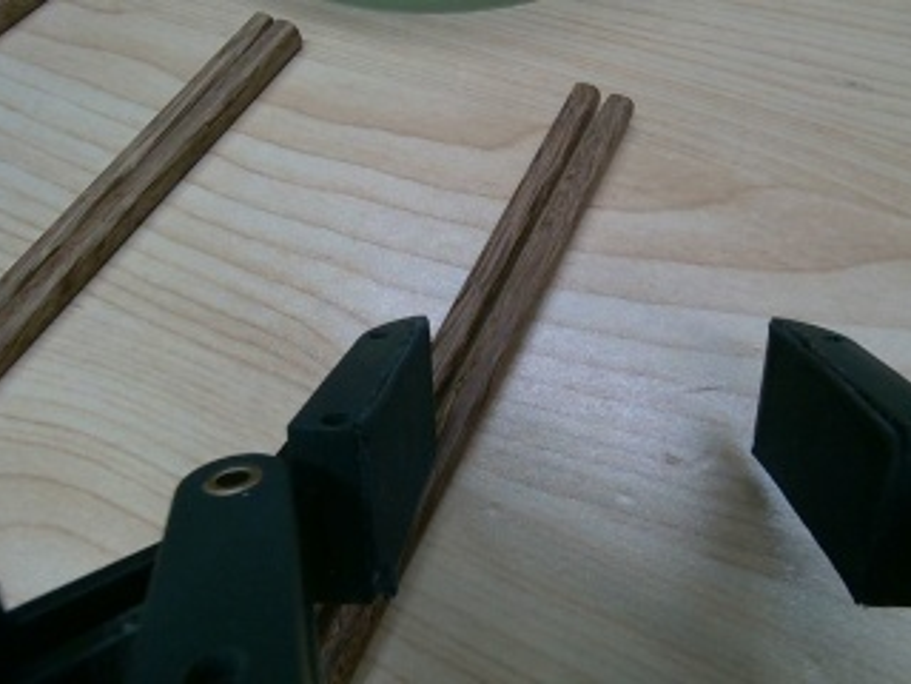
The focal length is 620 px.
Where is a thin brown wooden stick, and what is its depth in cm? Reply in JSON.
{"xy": [49, 275], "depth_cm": 12.9}
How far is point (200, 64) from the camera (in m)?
0.168
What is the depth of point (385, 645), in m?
0.099
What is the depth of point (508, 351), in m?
0.124
